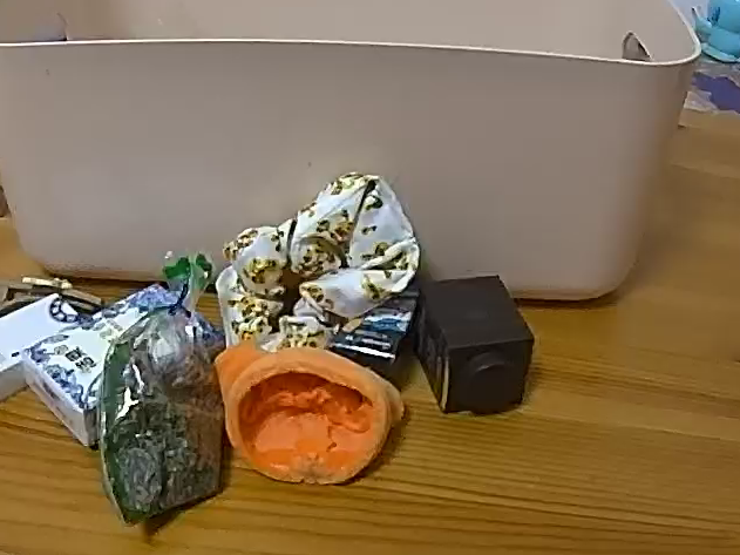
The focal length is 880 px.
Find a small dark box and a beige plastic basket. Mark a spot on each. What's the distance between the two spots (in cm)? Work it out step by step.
Small dark box: pixel (474, 340), depth: about 30.6 cm
Beige plastic basket: pixel (174, 86), depth: about 29.4 cm
Difference in the image plane: about 14.0 cm
Depth difference = 30.6 - 29.4 = 1.2 cm
Distance = sqrt(difference in the image plane^2 + depth difference^2) = sqrt(14.0^2 + 1.2^2) = 14.1 cm
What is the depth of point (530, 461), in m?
0.309
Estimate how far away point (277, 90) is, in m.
0.294
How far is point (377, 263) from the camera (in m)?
0.318
